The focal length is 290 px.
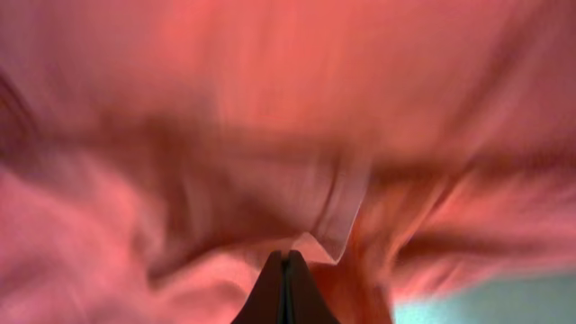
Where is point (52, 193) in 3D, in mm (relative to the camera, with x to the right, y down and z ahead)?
(-132, 17, 161)

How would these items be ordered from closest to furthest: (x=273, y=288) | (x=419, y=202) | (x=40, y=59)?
(x=273, y=288) < (x=40, y=59) < (x=419, y=202)

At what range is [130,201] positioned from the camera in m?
0.167

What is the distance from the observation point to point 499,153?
0.651ft

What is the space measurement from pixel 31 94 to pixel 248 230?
0.461ft

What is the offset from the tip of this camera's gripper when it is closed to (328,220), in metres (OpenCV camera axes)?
(0.026, 0.003, 0.089)

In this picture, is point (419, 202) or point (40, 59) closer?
point (40, 59)

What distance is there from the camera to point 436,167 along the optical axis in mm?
193

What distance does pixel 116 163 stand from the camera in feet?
0.540

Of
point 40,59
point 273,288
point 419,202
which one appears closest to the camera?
point 273,288

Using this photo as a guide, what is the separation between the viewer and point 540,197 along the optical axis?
20.6 centimetres

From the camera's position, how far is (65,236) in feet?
0.537

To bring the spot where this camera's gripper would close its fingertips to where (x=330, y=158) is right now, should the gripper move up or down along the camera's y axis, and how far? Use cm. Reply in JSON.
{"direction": "up", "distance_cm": 3.6}

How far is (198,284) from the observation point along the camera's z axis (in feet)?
0.578

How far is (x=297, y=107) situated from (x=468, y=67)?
117mm

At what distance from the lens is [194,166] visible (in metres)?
0.171

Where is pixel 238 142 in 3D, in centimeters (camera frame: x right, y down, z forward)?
(-3.0, -1.2, 17.3)

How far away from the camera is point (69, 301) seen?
6.58 inches

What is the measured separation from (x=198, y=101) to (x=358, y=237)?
0.425ft

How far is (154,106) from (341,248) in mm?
142

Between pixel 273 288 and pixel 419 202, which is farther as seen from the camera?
pixel 419 202

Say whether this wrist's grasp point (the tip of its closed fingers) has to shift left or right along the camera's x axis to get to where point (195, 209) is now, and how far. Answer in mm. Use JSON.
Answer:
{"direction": "left", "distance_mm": 54}

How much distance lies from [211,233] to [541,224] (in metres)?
0.231

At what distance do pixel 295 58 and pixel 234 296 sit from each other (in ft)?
0.491

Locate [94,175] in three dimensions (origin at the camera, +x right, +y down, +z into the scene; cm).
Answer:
(-11.0, 0.7, 16.4)

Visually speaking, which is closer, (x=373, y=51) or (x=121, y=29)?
(x=121, y=29)

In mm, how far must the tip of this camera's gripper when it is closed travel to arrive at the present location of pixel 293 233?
87
